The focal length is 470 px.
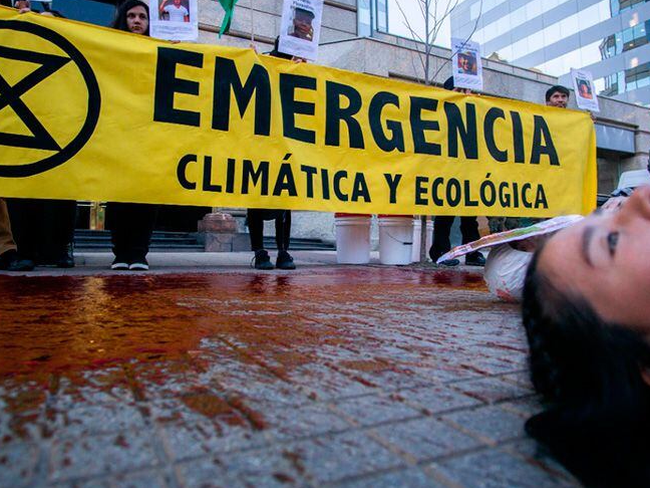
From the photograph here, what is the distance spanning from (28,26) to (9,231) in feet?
5.49

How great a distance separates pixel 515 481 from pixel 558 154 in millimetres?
5758

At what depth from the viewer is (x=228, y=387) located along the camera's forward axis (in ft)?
3.91

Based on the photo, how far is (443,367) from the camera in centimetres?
140

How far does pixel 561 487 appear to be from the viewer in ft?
2.51

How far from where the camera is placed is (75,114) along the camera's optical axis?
147 inches

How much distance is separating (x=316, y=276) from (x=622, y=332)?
136 inches

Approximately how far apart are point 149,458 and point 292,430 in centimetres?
26

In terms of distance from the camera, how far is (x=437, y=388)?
3.98ft

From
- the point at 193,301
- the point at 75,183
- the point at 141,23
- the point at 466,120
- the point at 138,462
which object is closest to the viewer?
the point at 138,462

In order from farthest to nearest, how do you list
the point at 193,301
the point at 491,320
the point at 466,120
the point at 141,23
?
1. the point at 466,120
2. the point at 141,23
3. the point at 193,301
4. the point at 491,320

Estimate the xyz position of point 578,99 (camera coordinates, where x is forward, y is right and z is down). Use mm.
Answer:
(6310, 3508, -1994)

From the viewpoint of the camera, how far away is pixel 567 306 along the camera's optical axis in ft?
3.29

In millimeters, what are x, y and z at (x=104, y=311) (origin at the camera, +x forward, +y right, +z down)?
(2243, -1018, 311)

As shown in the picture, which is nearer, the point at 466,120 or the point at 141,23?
the point at 141,23

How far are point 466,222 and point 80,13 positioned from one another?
11545 mm

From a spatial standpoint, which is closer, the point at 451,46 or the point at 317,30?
the point at 317,30

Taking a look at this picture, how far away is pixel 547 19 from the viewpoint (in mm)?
35068

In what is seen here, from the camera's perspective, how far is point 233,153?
418 centimetres

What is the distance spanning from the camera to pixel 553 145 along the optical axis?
18.6ft

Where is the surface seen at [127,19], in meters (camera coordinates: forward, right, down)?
(4.34, -1.82, -2.08)

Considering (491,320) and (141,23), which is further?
(141,23)

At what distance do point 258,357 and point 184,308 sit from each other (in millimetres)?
1036
